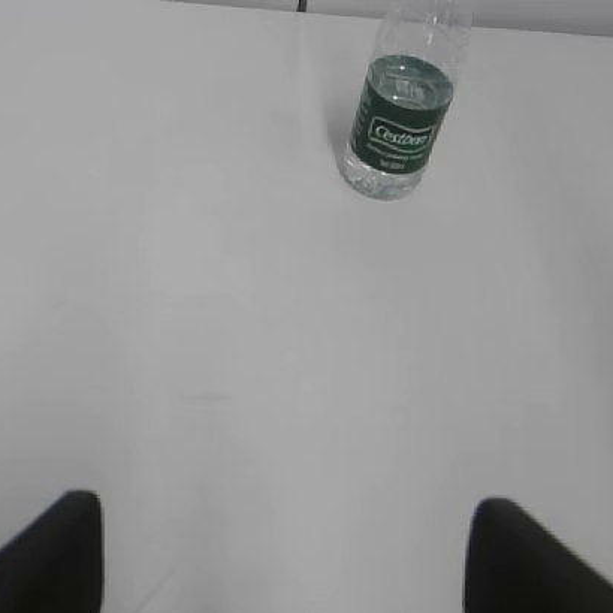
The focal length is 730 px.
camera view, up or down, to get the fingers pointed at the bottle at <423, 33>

up

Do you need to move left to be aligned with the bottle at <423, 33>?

nope

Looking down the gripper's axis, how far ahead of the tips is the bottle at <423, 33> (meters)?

0.378 m

